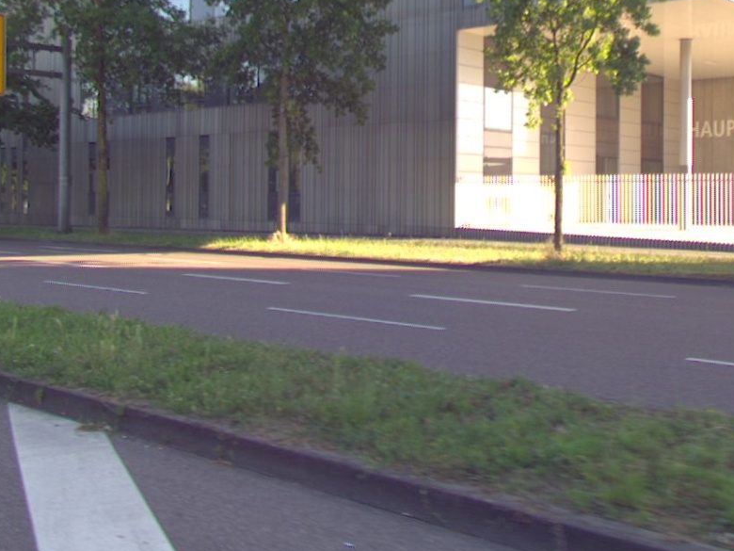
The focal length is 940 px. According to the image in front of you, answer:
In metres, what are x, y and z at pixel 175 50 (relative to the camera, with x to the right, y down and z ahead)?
(-6.24, -7.16, 30.61)

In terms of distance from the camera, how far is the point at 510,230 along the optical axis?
3503 centimetres

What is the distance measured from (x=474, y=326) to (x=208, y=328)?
312cm

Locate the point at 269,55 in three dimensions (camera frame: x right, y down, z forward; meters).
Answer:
(-2.94, -6.54, 28.39)

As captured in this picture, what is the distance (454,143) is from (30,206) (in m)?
30.3

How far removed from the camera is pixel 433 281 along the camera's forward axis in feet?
63.2

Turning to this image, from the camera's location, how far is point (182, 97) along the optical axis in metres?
36.5

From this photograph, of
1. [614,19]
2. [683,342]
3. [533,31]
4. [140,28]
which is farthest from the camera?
[140,28]

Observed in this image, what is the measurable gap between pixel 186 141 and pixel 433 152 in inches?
581

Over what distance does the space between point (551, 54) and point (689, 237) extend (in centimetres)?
1252

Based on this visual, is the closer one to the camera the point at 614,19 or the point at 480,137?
the point at 614,19

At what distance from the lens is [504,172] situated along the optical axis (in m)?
34.5

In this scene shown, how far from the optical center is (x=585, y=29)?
19577mm

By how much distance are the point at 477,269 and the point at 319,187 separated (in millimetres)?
16438

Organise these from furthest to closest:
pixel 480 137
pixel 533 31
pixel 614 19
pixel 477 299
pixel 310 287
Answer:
1. pixel 480 137
2. pixel 533 31
3. pixel 614 19
4. pixel 310 287
5. pixel 477 299

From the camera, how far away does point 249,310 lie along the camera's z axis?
1307cm

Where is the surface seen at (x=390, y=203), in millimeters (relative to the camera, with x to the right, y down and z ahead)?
(922, -2568, 34519)

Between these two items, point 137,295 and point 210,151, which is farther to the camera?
point 210,151

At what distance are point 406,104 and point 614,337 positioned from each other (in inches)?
958

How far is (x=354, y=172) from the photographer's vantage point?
35.9 meters

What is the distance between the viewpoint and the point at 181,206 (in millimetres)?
43439

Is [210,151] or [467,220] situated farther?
[210,151]

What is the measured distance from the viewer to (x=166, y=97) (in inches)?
1531
